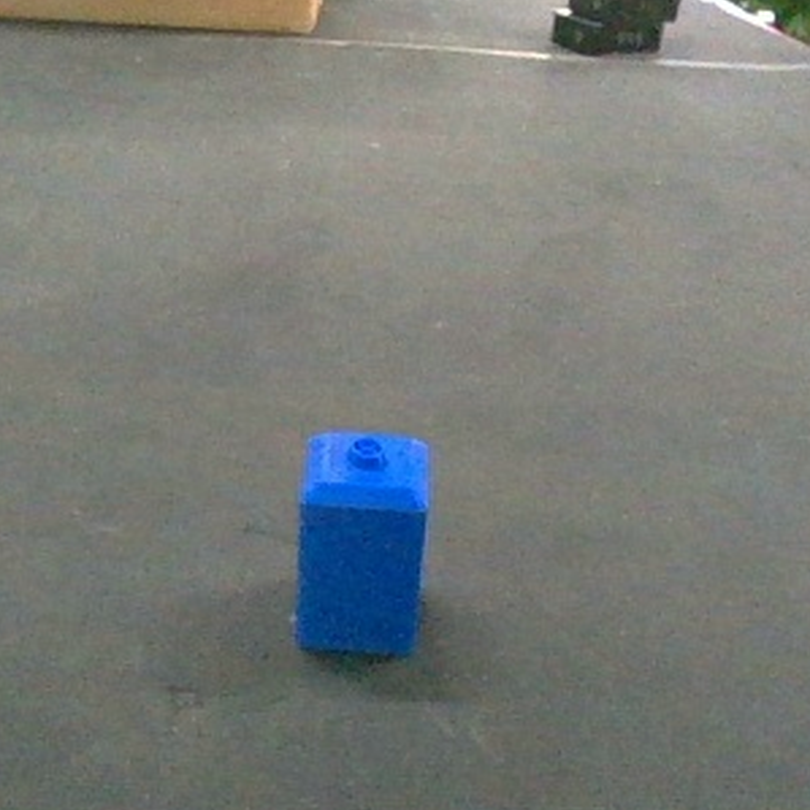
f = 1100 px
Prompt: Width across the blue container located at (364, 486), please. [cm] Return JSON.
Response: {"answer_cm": 4.3}

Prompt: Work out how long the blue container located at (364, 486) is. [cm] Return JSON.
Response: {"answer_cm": 8.1}

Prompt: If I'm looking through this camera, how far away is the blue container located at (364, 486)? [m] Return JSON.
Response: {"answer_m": 0.379}

